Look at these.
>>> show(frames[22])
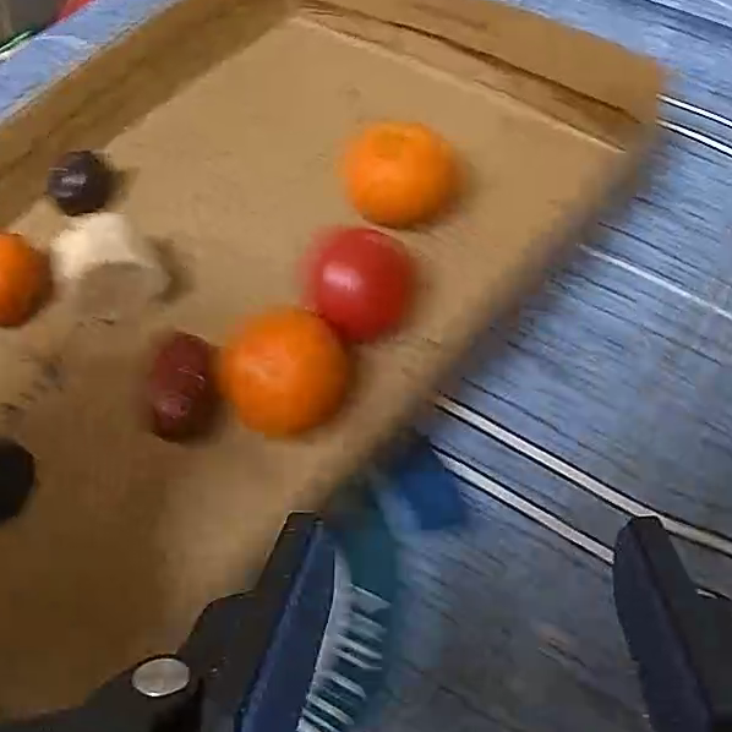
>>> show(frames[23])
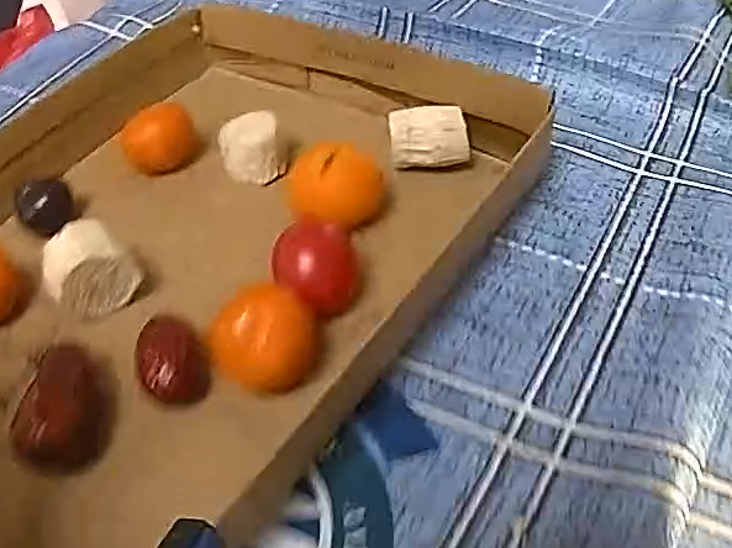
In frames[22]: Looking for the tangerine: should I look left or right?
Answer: Left.
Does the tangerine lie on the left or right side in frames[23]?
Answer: Left.
